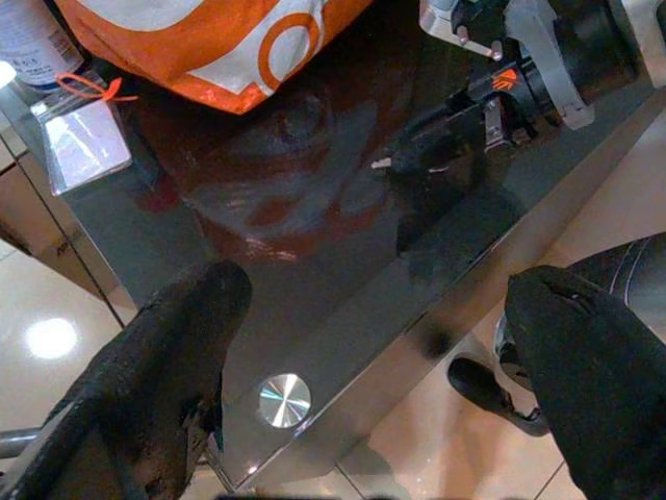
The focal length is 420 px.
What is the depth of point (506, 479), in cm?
67.4
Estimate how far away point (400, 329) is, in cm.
23.3
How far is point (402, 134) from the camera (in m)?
0.29
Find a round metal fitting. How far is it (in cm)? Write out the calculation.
Pixel: (284, 399)
Opposite edges: (284, 374), (284, 428)
Size in pixels = 428 − 374 = 54 px
Physical size ≈ 2.7 cm
Depth = focal length × physical size ÷ size in pixels = 420 × 2.7 ÷ 54 = 21.0 cm
